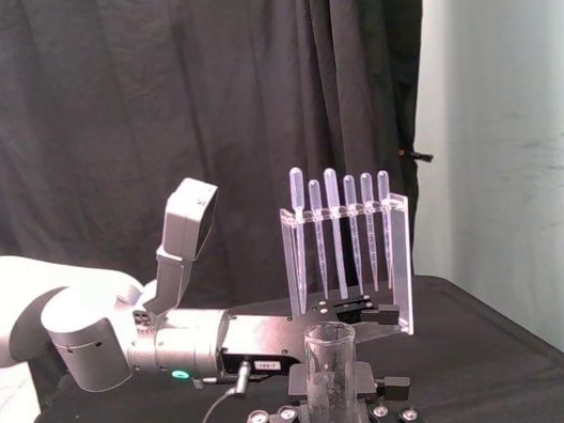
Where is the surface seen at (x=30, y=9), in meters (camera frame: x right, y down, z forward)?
(-0.657, -0.529, 1.143)

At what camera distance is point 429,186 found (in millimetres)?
1345

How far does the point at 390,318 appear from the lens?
14.43 inches

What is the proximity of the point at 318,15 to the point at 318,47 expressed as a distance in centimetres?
6.3

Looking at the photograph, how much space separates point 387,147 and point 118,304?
0.672 meters

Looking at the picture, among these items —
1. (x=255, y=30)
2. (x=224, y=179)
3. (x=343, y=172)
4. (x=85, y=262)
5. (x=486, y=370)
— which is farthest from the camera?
(x=85, y=262)

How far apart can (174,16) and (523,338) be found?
1.065m

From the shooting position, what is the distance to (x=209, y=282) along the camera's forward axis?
1271 mm

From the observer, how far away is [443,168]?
1236 millimetres

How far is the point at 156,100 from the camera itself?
3.814 ft

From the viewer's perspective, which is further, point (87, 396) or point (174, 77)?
point (174, 77)

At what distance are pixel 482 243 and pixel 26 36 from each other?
1.335 meters

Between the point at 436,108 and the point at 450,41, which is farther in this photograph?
the point at 436,108

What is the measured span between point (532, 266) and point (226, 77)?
34.69 inches

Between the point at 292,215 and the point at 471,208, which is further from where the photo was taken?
the point at 471,208

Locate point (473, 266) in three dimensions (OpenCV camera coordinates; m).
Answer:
(0.541, 0.155, 1.151)

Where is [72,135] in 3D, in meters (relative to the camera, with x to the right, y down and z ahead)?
(-0.587, -0.213, 1.209)

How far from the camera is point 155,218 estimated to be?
1241 millimetres

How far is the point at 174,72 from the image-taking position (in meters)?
1.140

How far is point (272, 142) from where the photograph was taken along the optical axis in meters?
1.139

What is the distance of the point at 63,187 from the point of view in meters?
1.248

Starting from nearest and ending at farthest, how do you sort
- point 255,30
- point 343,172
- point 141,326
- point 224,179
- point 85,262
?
point 141,326
point 343,172
point 255,30
point 224,179
point 85,262

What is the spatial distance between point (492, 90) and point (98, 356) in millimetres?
975
